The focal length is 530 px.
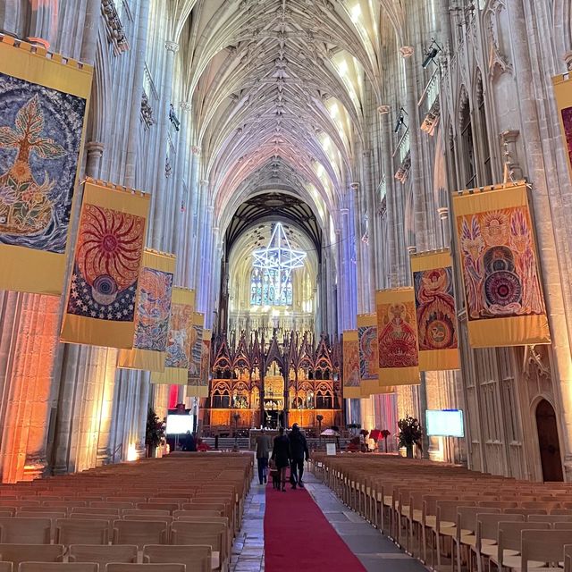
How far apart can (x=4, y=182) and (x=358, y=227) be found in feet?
86.7

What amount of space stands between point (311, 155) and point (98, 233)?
1303 inches

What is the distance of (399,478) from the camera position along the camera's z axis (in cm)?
849

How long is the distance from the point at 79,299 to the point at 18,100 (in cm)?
333

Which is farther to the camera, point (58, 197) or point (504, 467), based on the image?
point (504, 467)

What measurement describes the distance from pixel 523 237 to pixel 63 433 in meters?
9.78

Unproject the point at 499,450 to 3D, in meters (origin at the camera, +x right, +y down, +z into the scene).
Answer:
(4.78, 3.69, 11.96)

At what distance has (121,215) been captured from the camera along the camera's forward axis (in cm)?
970

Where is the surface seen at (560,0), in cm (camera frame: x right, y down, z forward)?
(540, -561, 1049)

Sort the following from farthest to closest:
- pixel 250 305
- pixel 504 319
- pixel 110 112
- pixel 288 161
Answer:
pixel 250 305
pixel 288 161
pixel 110 112
pixel 504 319

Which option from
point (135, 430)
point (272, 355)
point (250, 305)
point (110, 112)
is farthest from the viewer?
point (250, 305)

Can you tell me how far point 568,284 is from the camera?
988 centimetres

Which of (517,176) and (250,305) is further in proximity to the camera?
(250,305)

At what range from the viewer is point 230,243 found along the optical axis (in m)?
55.6

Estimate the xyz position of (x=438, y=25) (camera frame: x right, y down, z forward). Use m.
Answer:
(5.28, -9.03, 18.50)

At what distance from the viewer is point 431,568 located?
5.71 m

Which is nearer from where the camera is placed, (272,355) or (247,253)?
(272,355)

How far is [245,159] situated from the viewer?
42.2 metres

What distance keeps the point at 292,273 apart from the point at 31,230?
54.5m

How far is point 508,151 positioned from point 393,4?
488 inches

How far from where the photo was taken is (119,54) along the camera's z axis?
544 inches

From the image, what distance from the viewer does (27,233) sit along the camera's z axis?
6.75m

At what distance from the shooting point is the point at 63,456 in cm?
1073
